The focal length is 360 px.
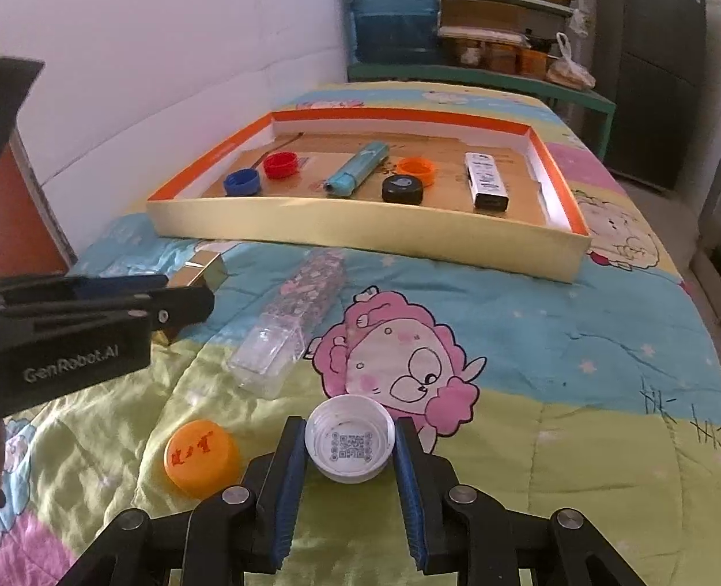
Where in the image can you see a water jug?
[394, 4]

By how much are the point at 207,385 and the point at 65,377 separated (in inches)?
3.24

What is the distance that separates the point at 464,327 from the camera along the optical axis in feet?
0.540

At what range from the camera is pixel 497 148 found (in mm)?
338

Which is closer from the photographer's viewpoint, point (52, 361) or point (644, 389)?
point (52, 361)

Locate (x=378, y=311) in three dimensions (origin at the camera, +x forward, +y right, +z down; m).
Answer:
(0.175, 0.009, 0.009)

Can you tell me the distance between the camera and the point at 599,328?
0.526 ft

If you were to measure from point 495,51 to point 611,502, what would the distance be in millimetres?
1154

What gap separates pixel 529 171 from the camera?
29.4 cm

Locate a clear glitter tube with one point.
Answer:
(296, 309)

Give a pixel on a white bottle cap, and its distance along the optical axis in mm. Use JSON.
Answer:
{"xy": [349, 447], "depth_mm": 110}

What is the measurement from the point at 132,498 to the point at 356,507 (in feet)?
0.310

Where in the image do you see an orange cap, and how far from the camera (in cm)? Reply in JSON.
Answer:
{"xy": [202, 459], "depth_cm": 11.0}

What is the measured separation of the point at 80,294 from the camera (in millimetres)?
130

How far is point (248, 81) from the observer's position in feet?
1.588

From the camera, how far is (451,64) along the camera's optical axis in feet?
3.018

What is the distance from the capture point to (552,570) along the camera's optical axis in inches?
1.97

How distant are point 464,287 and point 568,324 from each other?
0.060 metres

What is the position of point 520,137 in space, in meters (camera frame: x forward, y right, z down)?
(0.330, 0.171, -0.172)

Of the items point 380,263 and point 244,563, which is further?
point 380,263

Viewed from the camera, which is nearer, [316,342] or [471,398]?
[471,398]
